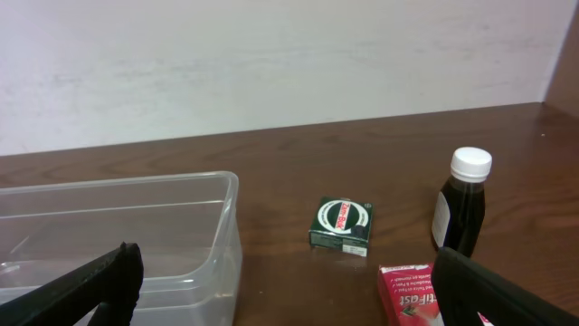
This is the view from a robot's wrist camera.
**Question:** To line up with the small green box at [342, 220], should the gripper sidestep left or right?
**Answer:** right

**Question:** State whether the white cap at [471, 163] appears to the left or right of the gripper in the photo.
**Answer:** right

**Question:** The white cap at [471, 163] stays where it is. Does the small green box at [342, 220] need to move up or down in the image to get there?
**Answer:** up

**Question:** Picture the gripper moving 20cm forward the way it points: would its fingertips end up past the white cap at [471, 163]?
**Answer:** yes

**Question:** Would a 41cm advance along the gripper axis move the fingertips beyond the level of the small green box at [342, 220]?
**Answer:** yes

